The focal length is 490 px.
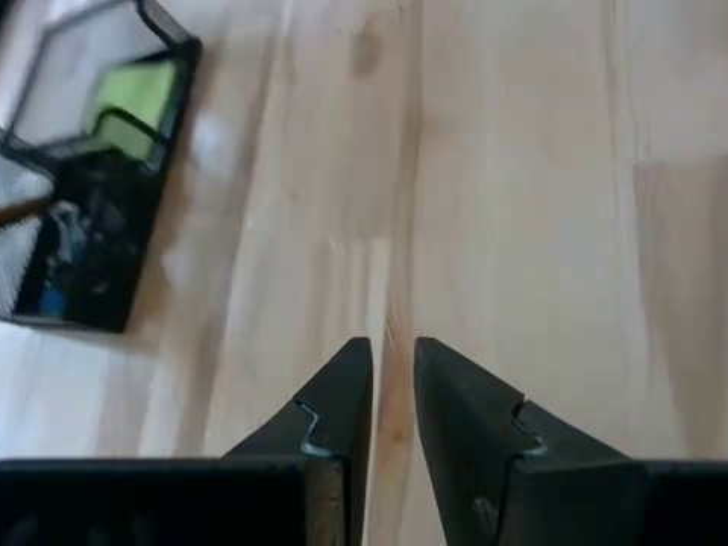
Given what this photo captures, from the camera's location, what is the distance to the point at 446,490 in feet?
0.270

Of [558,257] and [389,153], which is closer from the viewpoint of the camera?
[558,257]

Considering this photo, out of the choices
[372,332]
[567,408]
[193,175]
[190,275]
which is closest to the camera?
[567,408]

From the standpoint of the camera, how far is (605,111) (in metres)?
0.196

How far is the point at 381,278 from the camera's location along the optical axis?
8.58 inches

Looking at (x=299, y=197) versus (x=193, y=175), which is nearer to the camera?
(x=299, y=197)

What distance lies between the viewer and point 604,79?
0.201 metres

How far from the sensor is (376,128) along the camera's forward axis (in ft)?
0.809

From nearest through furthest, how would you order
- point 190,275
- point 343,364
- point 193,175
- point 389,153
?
point 343,364, point 389,153, point 190,275, point 193,175

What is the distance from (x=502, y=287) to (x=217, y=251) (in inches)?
6.13

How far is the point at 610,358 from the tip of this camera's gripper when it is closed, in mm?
96

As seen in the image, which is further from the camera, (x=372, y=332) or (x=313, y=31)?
(x=313, y=31)

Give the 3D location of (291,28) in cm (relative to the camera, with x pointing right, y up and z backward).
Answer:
(-4.5, 15.1, -30.3)

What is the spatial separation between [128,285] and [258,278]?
9.0 centimetres

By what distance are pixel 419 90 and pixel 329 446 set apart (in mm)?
216

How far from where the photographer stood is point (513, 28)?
0.752ft

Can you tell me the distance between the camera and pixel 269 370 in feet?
0.749

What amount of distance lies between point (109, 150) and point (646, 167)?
27.1 centimetres

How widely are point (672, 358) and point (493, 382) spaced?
0.367 feet

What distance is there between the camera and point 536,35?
22.2 centimetres

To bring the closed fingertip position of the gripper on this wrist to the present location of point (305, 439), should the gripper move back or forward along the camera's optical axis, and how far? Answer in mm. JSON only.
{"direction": "back", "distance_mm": 48}

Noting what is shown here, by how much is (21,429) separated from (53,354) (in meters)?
0.048

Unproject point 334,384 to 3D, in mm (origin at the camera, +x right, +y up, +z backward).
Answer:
(-5, -18, -80)

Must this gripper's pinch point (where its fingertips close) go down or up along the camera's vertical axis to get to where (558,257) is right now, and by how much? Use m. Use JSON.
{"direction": "up", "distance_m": 0.026}

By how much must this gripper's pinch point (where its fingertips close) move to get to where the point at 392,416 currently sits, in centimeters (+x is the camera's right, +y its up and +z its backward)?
(0.3, -3.7, -8.5)

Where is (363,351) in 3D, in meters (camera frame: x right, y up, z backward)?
(0.000, -0.016, -0.097)

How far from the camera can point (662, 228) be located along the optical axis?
173mm
